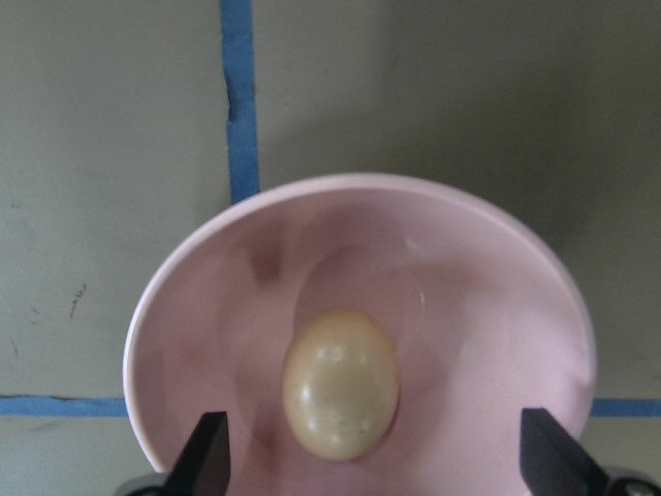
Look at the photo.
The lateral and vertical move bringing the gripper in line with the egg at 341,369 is 1.0 cm left and 1.5 cm up.
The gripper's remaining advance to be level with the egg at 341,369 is 0.9 cm.
